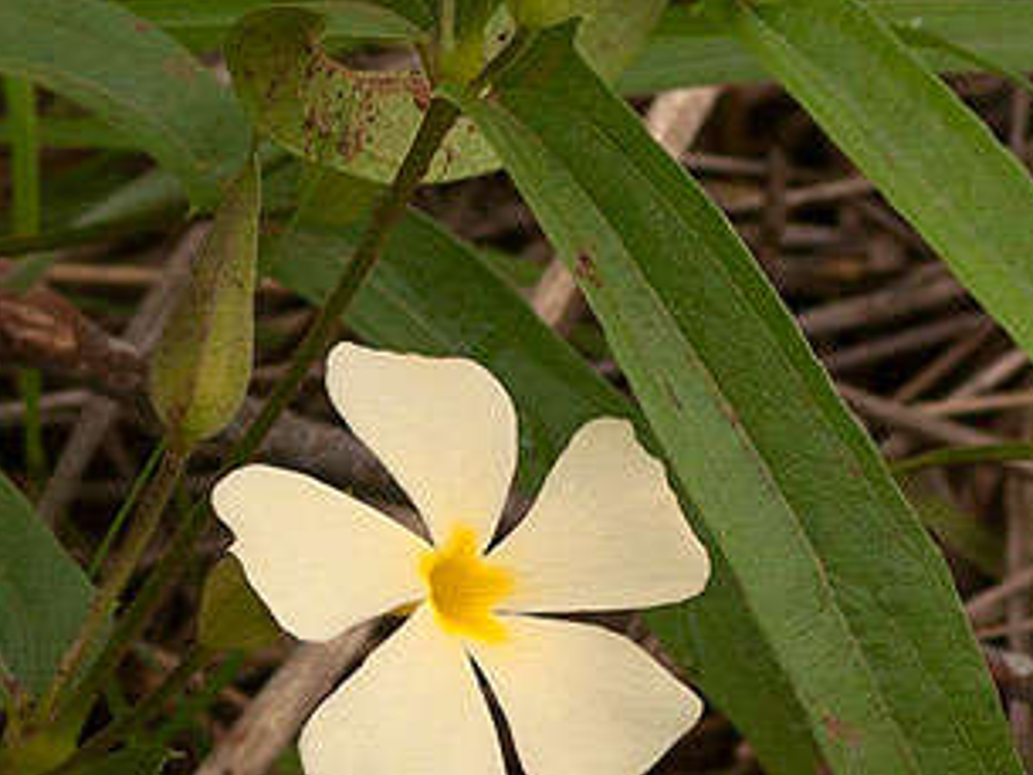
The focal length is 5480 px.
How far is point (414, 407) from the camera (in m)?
0.419
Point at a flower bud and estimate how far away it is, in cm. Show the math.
Location: (211, 326)
Opposite edges: (181, 448), (252, 160)
Apparent span = √((252 - 181)² + (448 - 160)²) = 297 px
Actual span ≈ 2.3 cm
Distance from the camera = focal length · actual span / apparent span = 5480 · 2.3 / 297 = 42.4 cm
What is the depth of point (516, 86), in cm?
43.3
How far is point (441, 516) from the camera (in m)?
0.422
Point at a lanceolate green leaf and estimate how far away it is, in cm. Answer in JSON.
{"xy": [817, 573], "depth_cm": 42.4}
